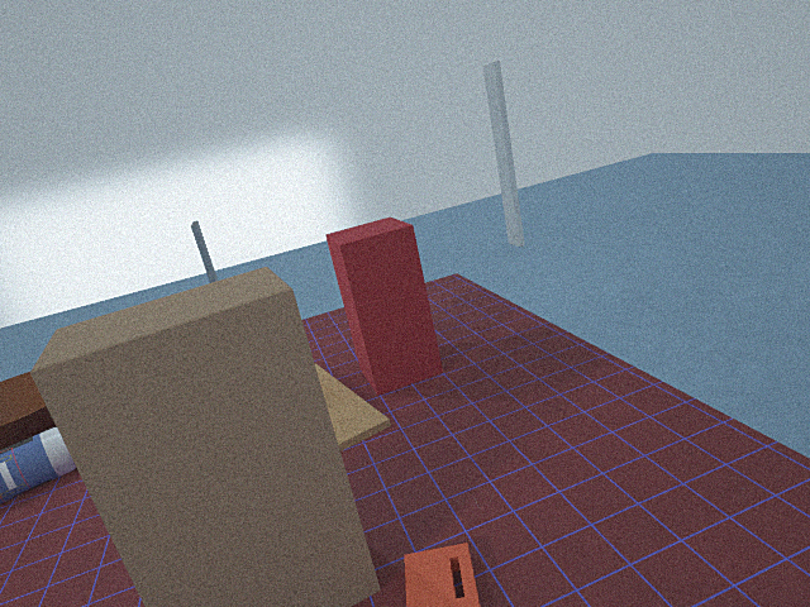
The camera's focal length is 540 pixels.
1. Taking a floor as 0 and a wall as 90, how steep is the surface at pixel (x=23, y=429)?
approximately 49°
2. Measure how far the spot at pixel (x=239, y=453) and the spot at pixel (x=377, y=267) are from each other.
approximately 33.7 cm
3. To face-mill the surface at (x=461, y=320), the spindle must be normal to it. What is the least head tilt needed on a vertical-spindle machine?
approximately 0°
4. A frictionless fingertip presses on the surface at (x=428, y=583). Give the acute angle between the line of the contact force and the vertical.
approximately 0°
